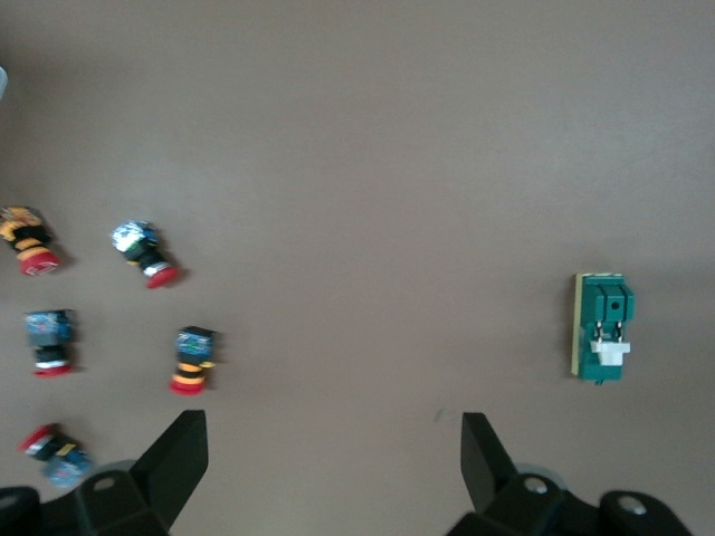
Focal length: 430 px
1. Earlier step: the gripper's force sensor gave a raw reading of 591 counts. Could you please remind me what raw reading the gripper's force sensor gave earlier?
591 counts
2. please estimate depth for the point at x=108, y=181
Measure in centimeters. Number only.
50.8
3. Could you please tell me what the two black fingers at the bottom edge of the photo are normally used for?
They are normally used for gripping and picking up objects.
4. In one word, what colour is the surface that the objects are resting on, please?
Grey
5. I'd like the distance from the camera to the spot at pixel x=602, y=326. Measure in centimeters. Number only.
47.8
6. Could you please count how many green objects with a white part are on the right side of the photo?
There is one green object with a white part on the right side.
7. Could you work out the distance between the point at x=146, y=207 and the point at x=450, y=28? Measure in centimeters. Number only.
40.6
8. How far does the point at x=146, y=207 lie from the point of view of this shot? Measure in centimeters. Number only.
51.0
